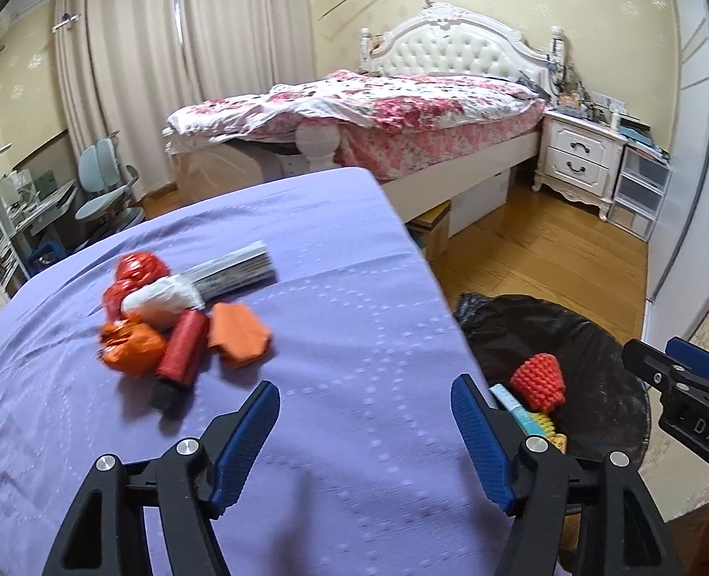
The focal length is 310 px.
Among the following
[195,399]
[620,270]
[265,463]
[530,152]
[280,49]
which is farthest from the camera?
[280,49]

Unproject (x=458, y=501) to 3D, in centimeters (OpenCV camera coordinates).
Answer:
(4.4, 8.9, 10.2)

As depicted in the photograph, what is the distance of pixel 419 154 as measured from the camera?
0.863 metres

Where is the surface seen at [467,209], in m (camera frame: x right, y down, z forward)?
(0.500, -0.357, 1.294)

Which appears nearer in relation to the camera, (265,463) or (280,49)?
(265,463)

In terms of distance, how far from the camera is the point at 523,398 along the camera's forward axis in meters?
0.317

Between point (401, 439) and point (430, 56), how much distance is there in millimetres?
2763

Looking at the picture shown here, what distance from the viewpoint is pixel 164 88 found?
1862mm

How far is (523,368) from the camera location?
1.078 ft

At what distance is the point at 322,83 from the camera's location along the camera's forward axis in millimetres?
1978

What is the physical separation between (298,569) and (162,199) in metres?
2.869

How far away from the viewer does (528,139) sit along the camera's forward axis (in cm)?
138.6

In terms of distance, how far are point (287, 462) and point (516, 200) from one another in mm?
1865

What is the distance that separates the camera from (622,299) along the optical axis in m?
0.940

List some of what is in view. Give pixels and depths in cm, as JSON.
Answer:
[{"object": "purple bench", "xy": [350, 249], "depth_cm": 25.3}, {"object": "lilac-clothed table", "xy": [334, 269], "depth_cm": 23.5}]

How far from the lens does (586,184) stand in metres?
1.383

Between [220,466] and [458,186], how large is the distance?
1.216 m

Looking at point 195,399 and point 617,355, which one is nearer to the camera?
point 195,399
